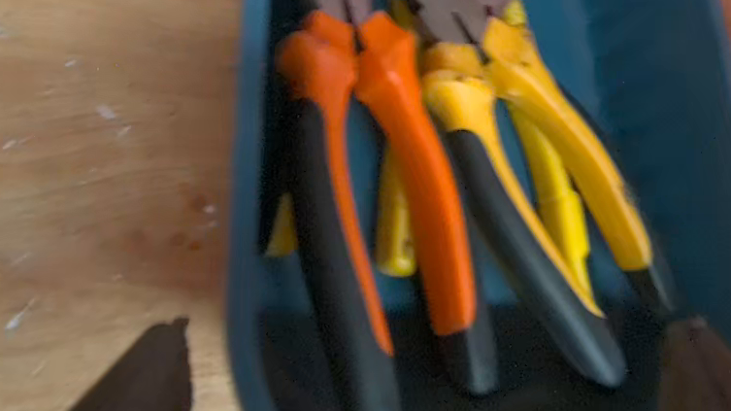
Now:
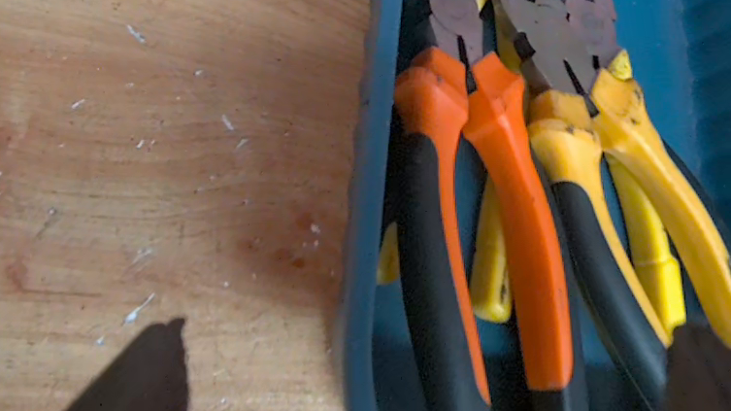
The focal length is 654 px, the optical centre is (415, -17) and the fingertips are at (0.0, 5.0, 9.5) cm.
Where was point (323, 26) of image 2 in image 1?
[205, 3]
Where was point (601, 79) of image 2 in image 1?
[491, 27]
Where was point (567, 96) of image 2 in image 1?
[457, 47]
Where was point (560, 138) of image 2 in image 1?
[452, 88]
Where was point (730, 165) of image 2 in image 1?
[622, 98]
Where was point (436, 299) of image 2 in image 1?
[331, 263]
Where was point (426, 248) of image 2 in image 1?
[318, 213]
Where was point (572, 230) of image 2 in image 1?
[469, 177]
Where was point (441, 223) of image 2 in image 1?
[332, 187]
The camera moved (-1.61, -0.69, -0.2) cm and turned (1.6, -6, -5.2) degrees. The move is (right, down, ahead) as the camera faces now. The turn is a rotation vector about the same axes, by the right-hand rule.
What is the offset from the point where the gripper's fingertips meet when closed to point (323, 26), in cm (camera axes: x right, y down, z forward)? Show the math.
In image 1: (205, 3)
Lens distortion: small
Without the rotation = (205, 3) rotated by (-1.6, 6, 5.2) degrees = (276, 5)
Shift in x = 276 − 323 = -47 px
Pixels from centre = 276 − 415 = -139 px
Depth = (focal length × move right − pixels from centre × move ahead) ÷ shift = (654 × (-1.61) − (-139) × (-0.2)) ÷ (-47) = (-1052.94 − 27.8) ÷ (-47) = -1080.74 ÷ (-47) = 23.0 cm
Right of the camera = (x − centre x) × depth ÷ focal length = (323 − 415) × 23.0 ÷ 654 = -3.2 cm
Down from the camera = (y − centre y) × depth ÷ focal length = (26 − (-17)) × 23.0 ÷ 654 = 1.5 cm
Offset = (right, down, depth) − fingertips = (-3.2, 1.5, 23.0) − (0.0, 5.0, 9.5) = (-3.2, -3.5, 13.5) cm
Between the fingers? no
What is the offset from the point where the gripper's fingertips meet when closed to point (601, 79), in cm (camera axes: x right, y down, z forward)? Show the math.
In image 1: (491, 27)
Lens distortion: small
Without the rotation = (491, 27) rotated by (-1.6, 6, 5.2) degrees = (556, 56)
Shift in x = 556 − 601 = -45 px
Pixels from centre = 556 − 415 = 141 px
Depth = (focal length × move right − pixels from centre × move ahead) ÷ shift = (654 × (-1.61) − 141 × (-0.2)) ÷ (-45) = (-1052.94 − (-28.2)) ÷ (-45) = -1024.74 ÷ (-45) = 22.8 cm
Right of the camera ≈ 6.5 cm
Down from the camera ≈ 3.1 cm
Offset = (right, down, depth) − fingertips = (6.5, 3.1, 22.8) − (0.0, 5.0, 9.5) = (6.5, -1.9, 13.3) cm
Between the fingers? no
